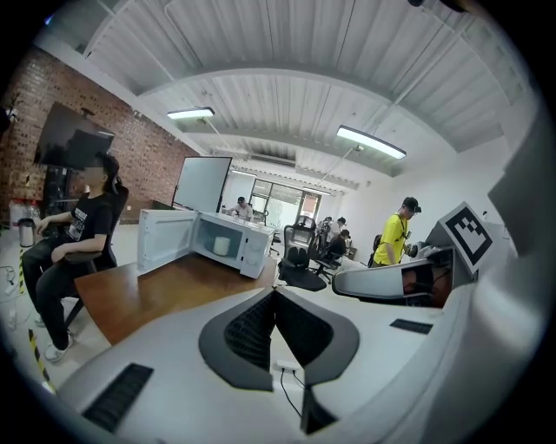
Operator: How distant is pixel (238, 106) from pixel (386, 155)? Answer in m. Number only.
Robot: 3.23
Operator: please estimate depth for pixel (167, 183)
Answer in m. Number only.
Robot: 2.87
Operator: Of pixel (275, 101) and pixel (268, 179), which one is farther from the camera?
Robot: pixel (268, 179)
Operator: Quick one: depth of pixel (238, 106)? Answer in m. Number only.
Robot: 2.00
Operator: the depth at pixel (322, 165)? Answer in m. Number only.
Robot: 3.78
Operator: Depth to pixel (386, 155), please. Answer in m. Number only.
Robot: 2.19
